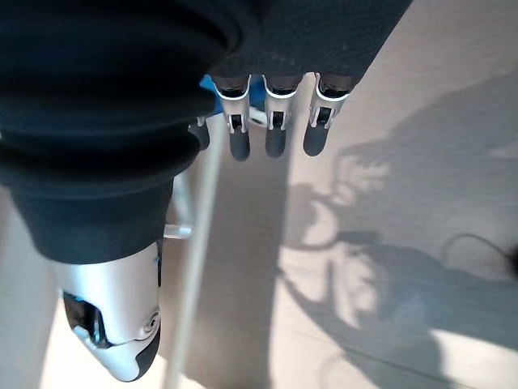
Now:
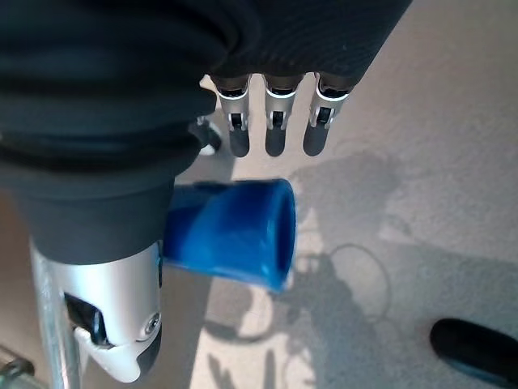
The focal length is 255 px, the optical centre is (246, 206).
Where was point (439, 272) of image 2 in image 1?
out of view
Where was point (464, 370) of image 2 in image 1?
out of view
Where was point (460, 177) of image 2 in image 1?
out of view
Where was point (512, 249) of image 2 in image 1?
out of view
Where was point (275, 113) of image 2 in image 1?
on the gripper
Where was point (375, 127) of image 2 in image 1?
[433, 64]
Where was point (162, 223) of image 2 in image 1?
on the gripper
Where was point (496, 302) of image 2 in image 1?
out of view
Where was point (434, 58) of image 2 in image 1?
out of view
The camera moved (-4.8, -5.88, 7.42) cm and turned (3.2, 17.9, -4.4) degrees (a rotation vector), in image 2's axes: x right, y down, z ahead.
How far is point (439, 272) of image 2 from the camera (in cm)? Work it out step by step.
Same point in image 1: out of view, so can't triangulate
Estimated depth: about 40.4 cm
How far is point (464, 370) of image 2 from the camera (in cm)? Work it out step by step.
Same point in image 1: out of view, so can't triangulate
Estimated depth: about 36.1 cm
